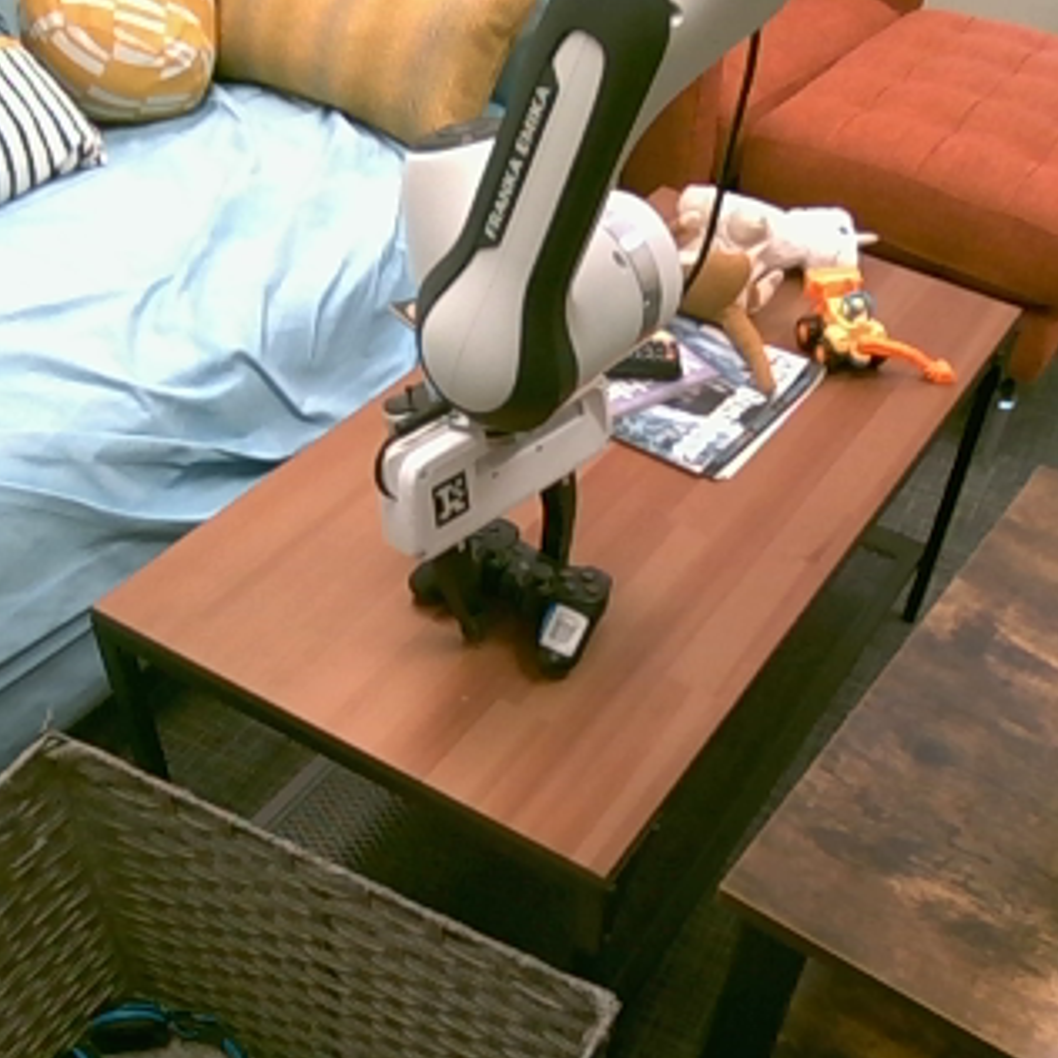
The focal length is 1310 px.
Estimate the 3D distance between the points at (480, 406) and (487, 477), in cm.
16.3
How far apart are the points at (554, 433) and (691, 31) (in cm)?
35.4
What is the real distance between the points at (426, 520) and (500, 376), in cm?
17.7
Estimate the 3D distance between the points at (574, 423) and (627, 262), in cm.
20.5
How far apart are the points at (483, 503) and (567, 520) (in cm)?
10.4
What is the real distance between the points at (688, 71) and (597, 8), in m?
0.051
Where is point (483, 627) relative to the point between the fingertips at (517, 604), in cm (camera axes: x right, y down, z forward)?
-2.2, 2.0, -3.8
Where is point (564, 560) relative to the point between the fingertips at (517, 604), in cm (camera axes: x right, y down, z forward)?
3.6, -3.4, 0.4
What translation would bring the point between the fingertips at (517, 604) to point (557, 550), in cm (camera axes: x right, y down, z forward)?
3.1, -4.1, -0.2
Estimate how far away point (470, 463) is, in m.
0.881
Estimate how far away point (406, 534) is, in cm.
86.7
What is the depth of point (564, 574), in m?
1.015
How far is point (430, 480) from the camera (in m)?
0.855
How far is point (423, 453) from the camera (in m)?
0.848
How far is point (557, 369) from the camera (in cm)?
70.7
